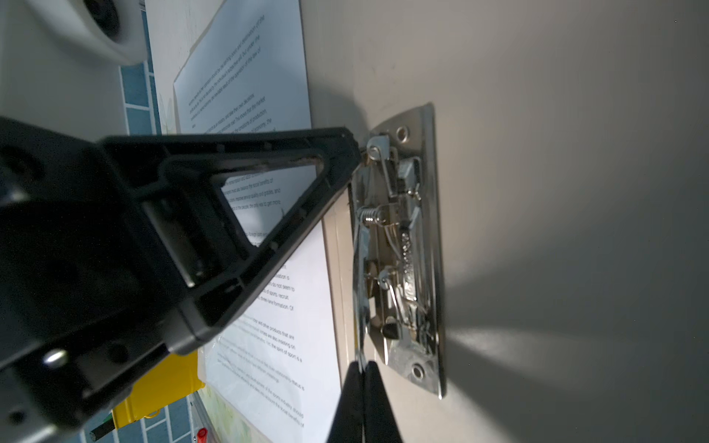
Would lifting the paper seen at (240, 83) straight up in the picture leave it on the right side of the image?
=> No.
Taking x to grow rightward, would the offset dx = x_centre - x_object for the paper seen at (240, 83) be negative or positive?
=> Positive.
